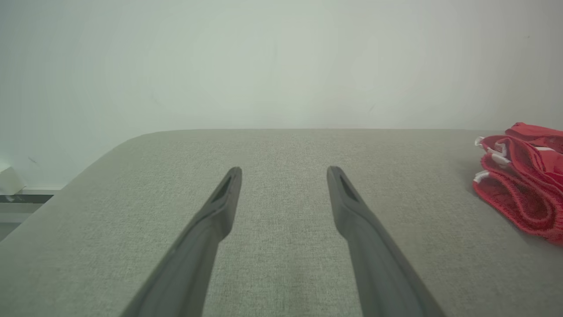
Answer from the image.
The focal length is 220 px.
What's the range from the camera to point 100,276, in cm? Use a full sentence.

Point 100,276 sits 18.0 centimetres from the camera.

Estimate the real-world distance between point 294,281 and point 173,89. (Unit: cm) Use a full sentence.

The actual distance between point 294,281 and point 173,89 is close to 56.3 centimetres.

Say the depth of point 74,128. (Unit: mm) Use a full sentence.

In camera coordinates, point 74,128 has a depth of 599 millimetres.

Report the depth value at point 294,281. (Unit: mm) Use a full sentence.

The z-distance from the camera to point 294,281 is 178 millimetres.

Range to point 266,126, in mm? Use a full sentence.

The distance between the lens and point 266,126 is 614 millimetres.

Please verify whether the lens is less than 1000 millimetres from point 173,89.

yes

